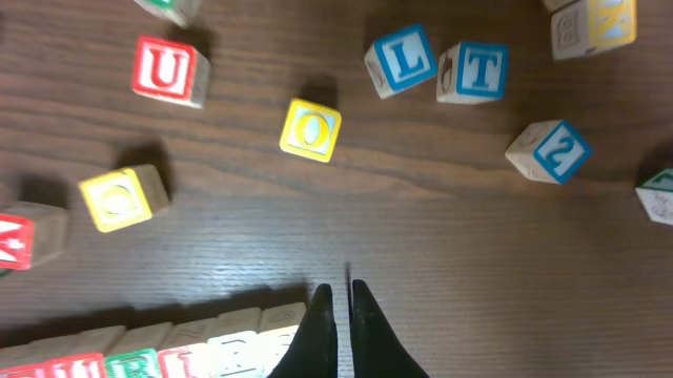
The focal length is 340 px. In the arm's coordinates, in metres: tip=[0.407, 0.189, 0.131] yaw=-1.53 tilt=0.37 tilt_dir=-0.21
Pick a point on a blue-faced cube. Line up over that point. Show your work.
Blue-faced cube: at (401, 63)
Spot straight below the gripper: (314, 225)
Offset right in the image ≈ 0.048 m
Offset up in the image ≈ 0.098 m
Image right, in the arm's axes = (cos(yaw), sin(yaw)) = (cos(-1.53), sin(-1.53)) = (0.041, -0.999)
Image up, in the arm's axes = (-sin(yaw), cos(yaw)) = (0.999, 0.041)
Move = offset right × image right + offset up × image up = 0.048 × (0.041, -0.999) + 0.098 × (0.999, 0.041) = (0.100, -0.044) m
Target = tip + move = (0.407, 0.189) + (0.100, -0.044) = (0.507, 0.145) m
Length of the move = √(0.100² + (-0.044)²) = 0.109 m
Lined up before moving (within 0.02 m)? 0.109 ≥ 0.02, so no
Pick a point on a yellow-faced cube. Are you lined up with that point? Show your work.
Yellow-faced cube: at (313, 120)
Spot straight below the gripper: (314, 225)
Offset right in the image ≈ -0.001 m
Offset up in the image ≈ 0.066 m
Image right, in the arm's axes = (cos(yaw), sin(yaw)) = (cos(-1.53), sin(-1.53)) = (0.041, -0.999)
Image up, in the arm's axes = (-sin(yaw), cos(yaw)) = (0.999, 0.041)
Move = offset right × image right + offset up × image up = -0.001 × (0.041, -0.999) + 0.066 × (0.999, 0.041) = (0.066, 0.004) m
Target = tip + move = (0.407, 0.189) + (0.066, 0.004) = (0.473, 0.193) m
Length of the move = √(0.066² + 0.004²) = 0.066 m
Lined up (within 0.02 m)? 0.066 ≥ 0.02, so no
